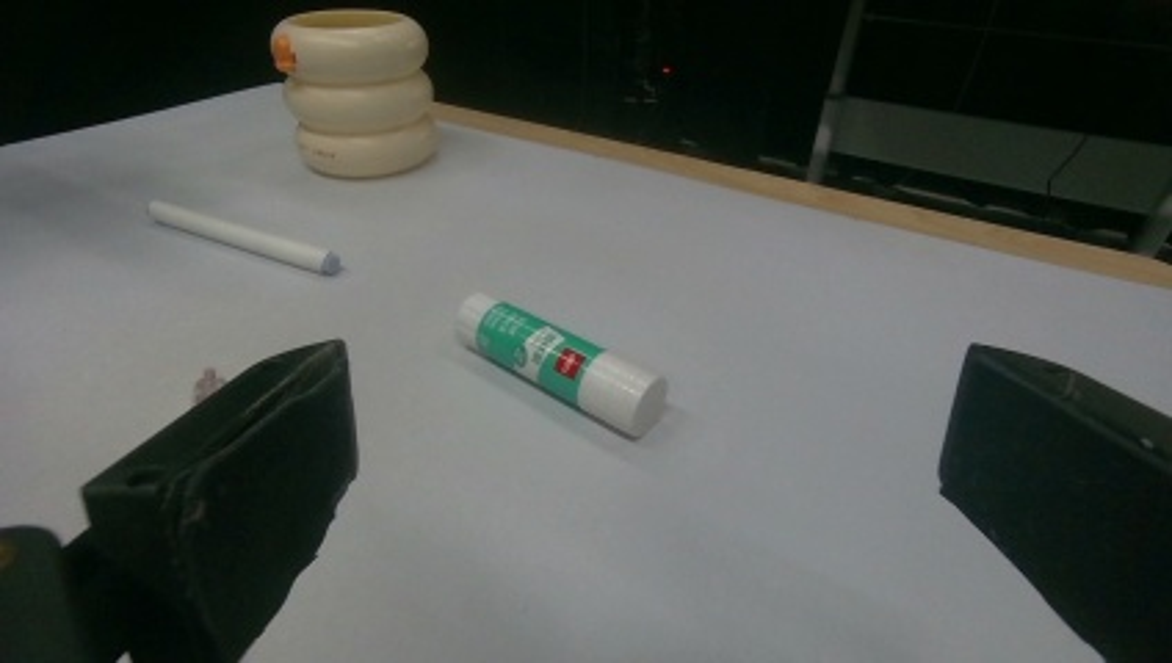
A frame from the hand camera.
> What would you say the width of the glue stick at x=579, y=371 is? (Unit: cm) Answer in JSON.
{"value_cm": 2.6}
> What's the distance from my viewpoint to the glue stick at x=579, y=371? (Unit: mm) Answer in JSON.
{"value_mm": 232}
